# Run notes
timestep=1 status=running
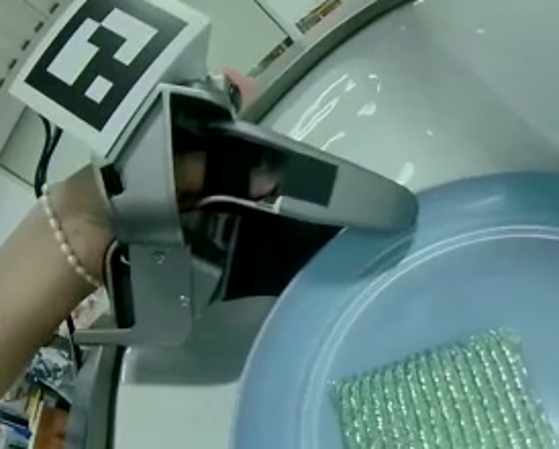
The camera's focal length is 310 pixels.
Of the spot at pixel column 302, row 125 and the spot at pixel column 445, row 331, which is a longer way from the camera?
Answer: the spot at pixel column 302, row 125
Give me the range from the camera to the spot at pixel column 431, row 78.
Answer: 19.7 cm
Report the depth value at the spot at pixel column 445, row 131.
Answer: 18.4 cm
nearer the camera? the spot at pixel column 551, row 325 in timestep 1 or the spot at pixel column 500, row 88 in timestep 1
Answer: the spot at pixel column 551, row 325 in timestep 1
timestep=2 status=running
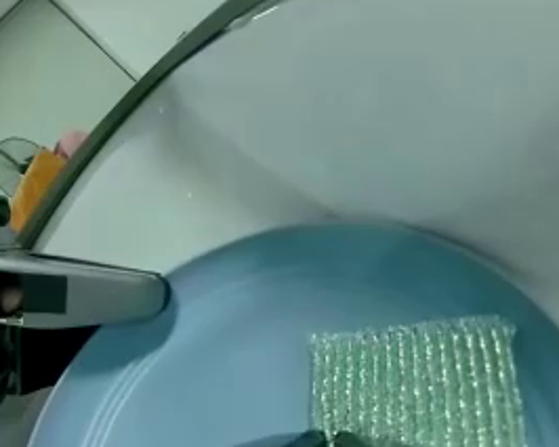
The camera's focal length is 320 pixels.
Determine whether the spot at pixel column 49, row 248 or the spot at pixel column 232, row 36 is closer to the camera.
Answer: the spot at pixel column 232, row 36
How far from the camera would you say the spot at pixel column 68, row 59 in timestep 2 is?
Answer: 334.6 cm
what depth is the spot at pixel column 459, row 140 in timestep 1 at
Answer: 17.4 cm
